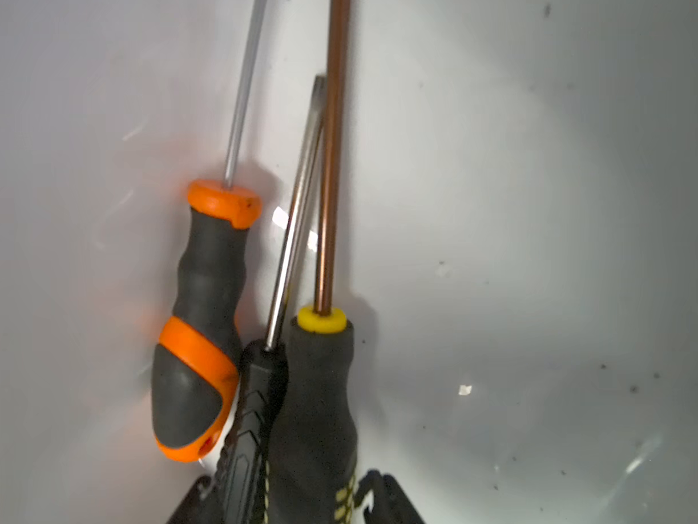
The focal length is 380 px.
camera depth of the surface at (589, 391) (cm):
13.3
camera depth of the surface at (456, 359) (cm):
12.8
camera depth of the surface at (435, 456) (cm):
13.4
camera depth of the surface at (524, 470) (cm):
13.6
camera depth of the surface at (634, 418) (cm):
13.5
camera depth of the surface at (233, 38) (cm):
10.6
